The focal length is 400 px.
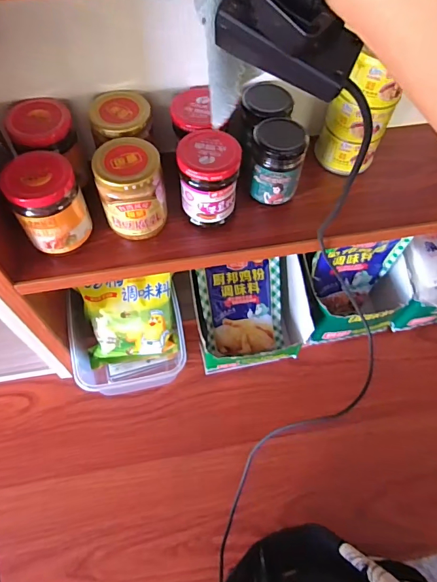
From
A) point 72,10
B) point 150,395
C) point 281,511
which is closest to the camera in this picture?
point 72,10

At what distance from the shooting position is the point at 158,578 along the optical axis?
1.732ft

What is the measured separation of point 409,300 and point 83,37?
545 millimetres

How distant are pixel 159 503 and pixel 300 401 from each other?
265 mm

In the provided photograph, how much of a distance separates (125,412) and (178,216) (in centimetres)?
34.2

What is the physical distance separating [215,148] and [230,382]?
0.40 meters

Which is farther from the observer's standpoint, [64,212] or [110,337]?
[110,337]

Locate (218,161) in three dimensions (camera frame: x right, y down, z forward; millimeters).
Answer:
(0, -128, 395)

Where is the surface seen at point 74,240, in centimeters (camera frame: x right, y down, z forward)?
(-15.0, -5.2, 41.6)

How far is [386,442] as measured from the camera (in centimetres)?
63.1

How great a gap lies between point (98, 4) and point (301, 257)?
1.315 ft

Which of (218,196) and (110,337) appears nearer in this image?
(218,196)

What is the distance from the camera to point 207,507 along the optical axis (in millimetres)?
581

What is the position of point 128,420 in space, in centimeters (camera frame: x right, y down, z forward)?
(-14.2, 20.5, 62.8)

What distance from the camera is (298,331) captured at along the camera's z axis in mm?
636

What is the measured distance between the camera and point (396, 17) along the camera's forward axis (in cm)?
14.7

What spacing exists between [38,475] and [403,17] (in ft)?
2.18

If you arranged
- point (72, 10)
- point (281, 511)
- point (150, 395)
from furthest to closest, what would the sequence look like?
point (150, 395) → point (281, 511) → point (72, 10)

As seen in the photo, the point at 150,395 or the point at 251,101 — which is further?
the point at 150,395

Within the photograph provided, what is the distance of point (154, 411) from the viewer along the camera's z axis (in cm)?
63.8

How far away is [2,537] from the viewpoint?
538 millimetres

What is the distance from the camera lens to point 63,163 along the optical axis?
0.38 m

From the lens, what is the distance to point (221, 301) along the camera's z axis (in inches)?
25.34
